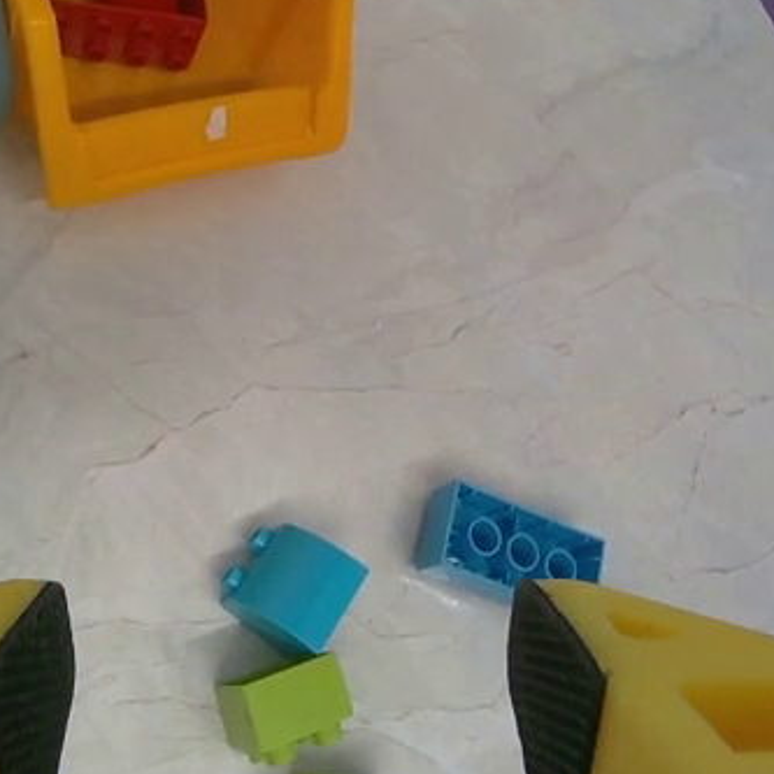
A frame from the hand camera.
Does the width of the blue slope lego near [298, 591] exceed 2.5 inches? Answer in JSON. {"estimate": false}
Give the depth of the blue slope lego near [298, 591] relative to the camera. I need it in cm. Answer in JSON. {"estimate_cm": 28.6}
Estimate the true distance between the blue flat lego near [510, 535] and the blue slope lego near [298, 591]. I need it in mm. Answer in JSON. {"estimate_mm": 87}
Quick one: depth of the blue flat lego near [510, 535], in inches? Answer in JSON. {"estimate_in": 12.8}
